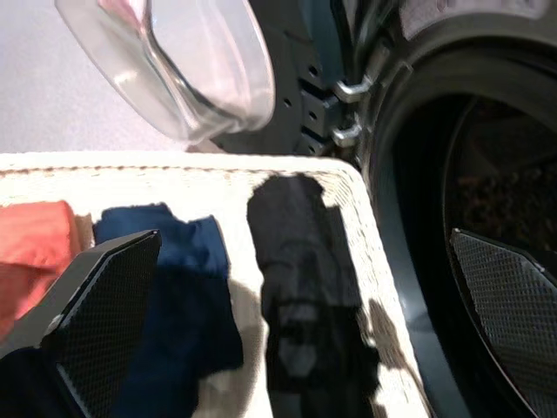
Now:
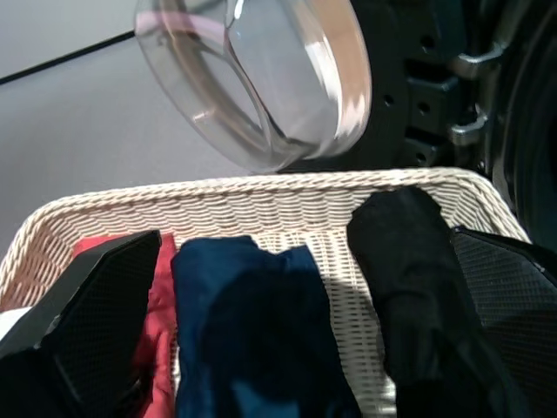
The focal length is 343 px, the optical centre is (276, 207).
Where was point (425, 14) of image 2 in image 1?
[311, 50]
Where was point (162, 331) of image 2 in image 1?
hidden
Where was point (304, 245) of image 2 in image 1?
[210, 215]
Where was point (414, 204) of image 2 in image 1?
[299, 190]
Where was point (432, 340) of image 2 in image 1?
[292, 298]
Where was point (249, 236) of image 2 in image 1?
[164, 204]
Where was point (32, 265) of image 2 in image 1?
out of view
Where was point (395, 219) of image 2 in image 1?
[284, 201]
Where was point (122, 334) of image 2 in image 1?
on the gripper
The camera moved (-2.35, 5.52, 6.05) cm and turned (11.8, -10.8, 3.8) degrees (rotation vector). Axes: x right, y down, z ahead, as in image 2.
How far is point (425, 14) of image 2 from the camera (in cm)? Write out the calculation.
Same point in image 1: (311, 50)
Lens distortion: small
With the camera's turn undone = (311, 50) rotated by (-11.8, 10.8, -3.8) degrees = (366, 122)
Disparity in y = 122 - 14 = 108 px
Pixels from centre = 122 - 207 = -85 px
Depth = (focal length * move down - pixels from centre * move ahead) / disparity = (343 * 5.52 - (-85) * 6.05) / 108 = (1893.36 - (-514.25)) / 108 = 2407.61 / 108 = 22.3 cm
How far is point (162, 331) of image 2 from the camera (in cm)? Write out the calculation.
Same point in image 1: hidden, so can't triangulate
Estimated depth: about 31.1 cm
